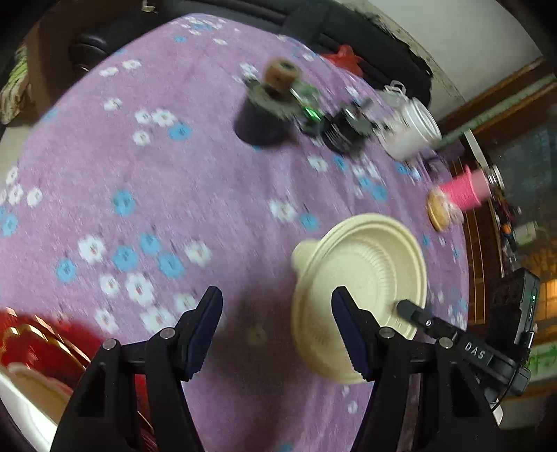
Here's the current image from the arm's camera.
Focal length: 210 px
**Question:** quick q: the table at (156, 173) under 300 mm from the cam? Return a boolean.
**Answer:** True

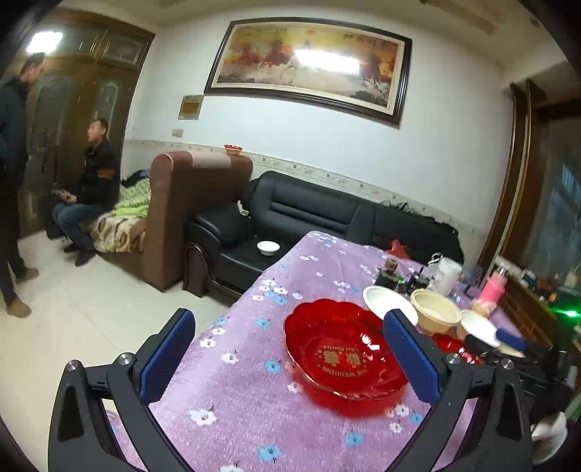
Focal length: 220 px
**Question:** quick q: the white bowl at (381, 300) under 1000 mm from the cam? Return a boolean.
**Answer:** True

